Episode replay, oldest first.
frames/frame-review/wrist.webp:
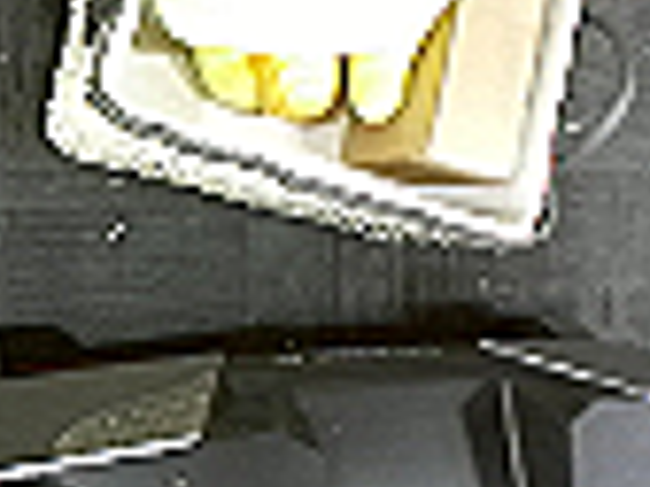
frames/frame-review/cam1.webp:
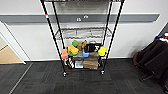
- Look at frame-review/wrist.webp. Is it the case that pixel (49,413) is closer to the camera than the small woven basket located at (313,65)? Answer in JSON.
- {"result": true}
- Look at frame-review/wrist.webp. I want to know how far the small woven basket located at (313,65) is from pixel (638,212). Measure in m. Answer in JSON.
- {"result_m": 0.558}
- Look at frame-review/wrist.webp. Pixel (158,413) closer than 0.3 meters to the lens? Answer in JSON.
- {"result": false}
